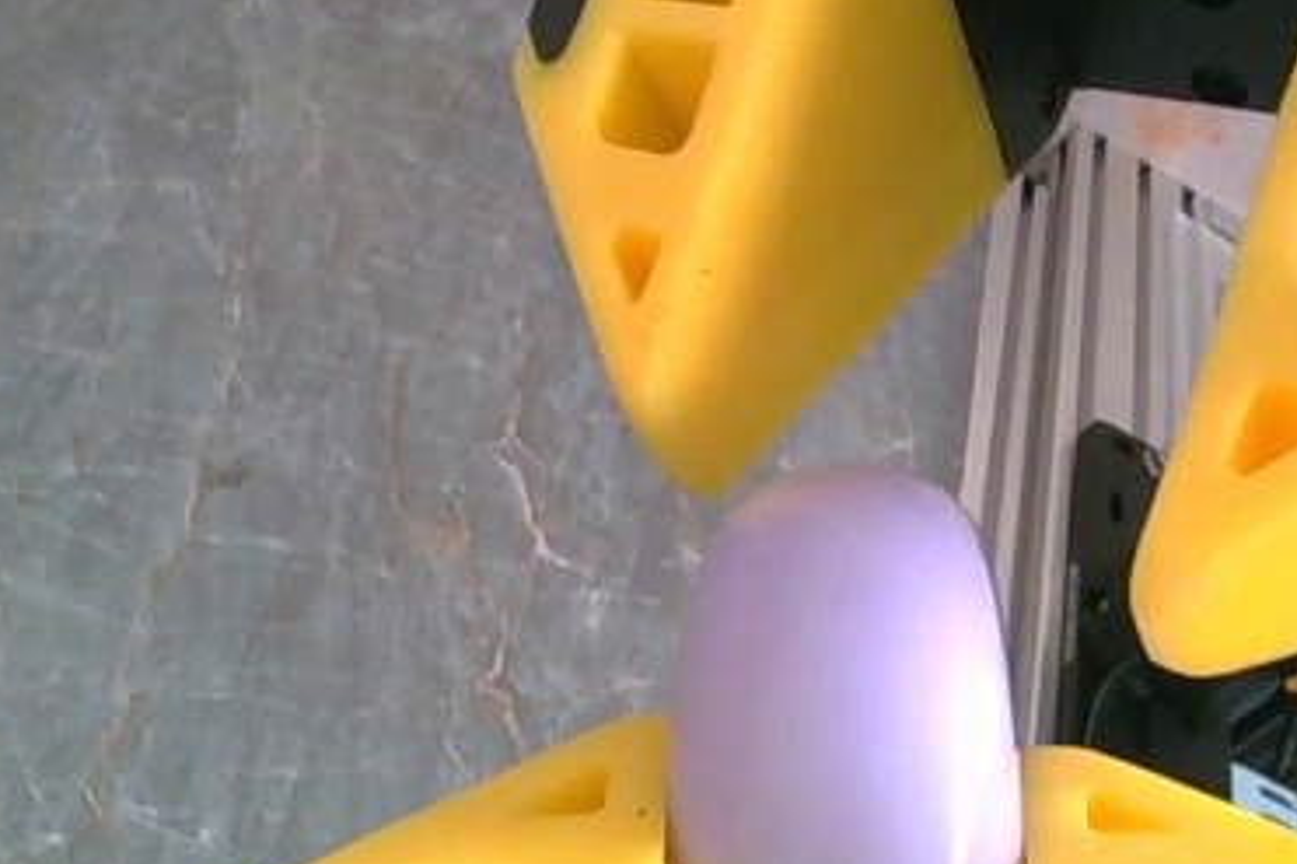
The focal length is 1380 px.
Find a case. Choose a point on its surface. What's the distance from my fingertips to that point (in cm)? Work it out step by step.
Where the fingertips would meet: pixel (857, 809), depth ≈ 9.4 cm
Case: pixel (847, 792), depth ≈ 7.0 cm
Ahead = object depth − fingertip depth = 7.0 − 9.4 = -2.4 cm
Right of the fingertips ≈ -0.1 cm
Down from the fingertips ≈ -1.0 cm
Straight-line distance = √(ahead² + right² + down²) = √((-2.4)² + (-0.1)² + (-1.0)²) = 2.6 cm
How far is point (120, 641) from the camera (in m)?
0.337
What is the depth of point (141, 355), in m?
0.386
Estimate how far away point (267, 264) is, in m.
0.425
